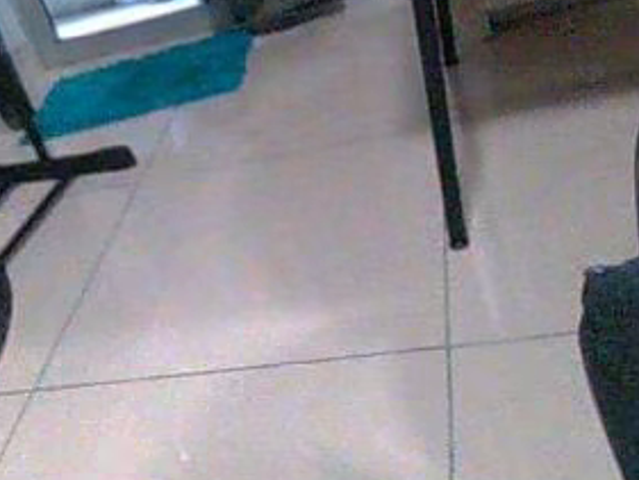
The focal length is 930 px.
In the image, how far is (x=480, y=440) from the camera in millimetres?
972

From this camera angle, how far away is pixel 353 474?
0.97 meters

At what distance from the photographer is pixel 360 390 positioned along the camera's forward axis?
3.482ft

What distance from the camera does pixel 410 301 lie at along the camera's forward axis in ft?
3.81

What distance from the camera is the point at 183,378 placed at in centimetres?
114.4

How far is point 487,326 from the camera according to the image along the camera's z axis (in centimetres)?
109.6

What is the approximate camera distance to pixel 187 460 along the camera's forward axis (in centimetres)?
103.7

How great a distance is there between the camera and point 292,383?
109.5 centimetres

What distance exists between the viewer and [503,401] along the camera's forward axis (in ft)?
3.30
